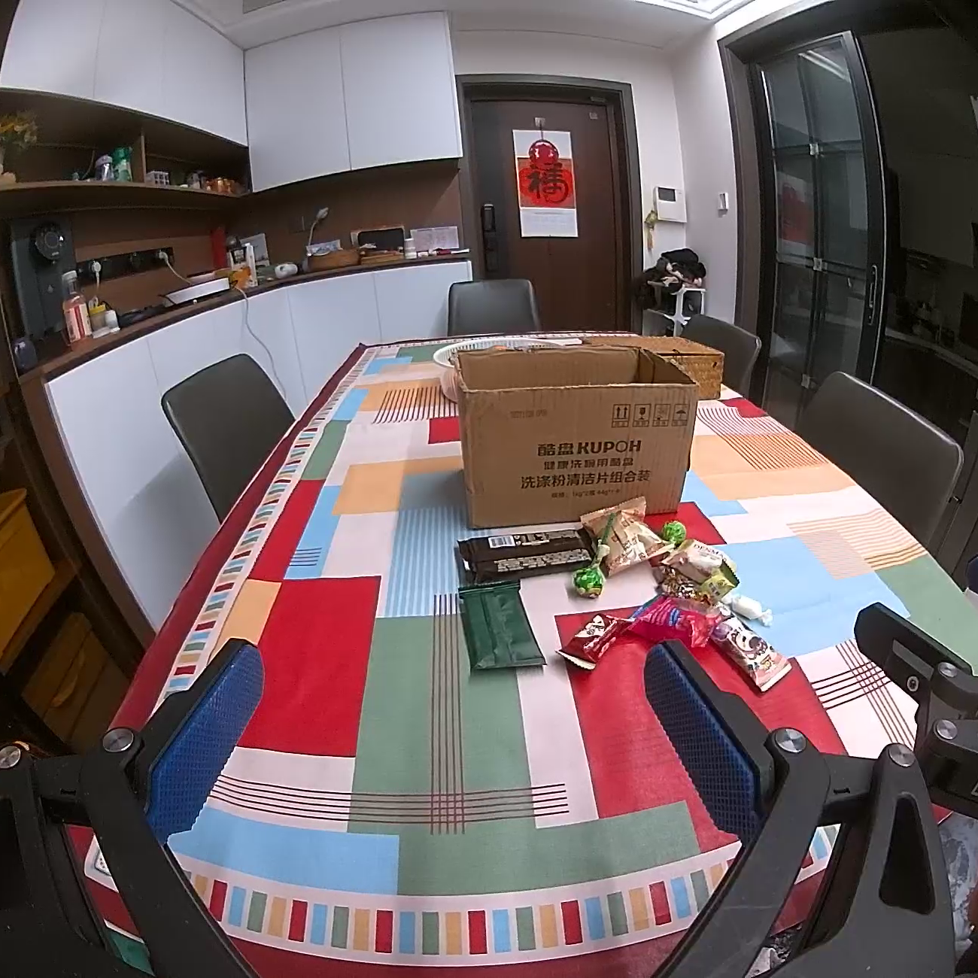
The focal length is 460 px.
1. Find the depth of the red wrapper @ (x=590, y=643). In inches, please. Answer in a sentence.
The distance from the camera to the red wrapper @ (x=590, y=643) is 12 in.
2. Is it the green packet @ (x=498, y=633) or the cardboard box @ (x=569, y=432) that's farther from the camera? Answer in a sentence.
From the camera's viewpoint, the farther of the green packet @ (x=498, y=633) and the cardboard box @ (x=569, y=432) is the cardboard box.
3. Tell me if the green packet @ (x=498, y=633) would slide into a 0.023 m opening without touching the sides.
No
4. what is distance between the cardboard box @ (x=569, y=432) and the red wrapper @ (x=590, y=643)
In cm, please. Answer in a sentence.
The distance from the cardboard box @ (x=569, y=432) to the red wrapper @ (x=590, y=643) is 19 cm.
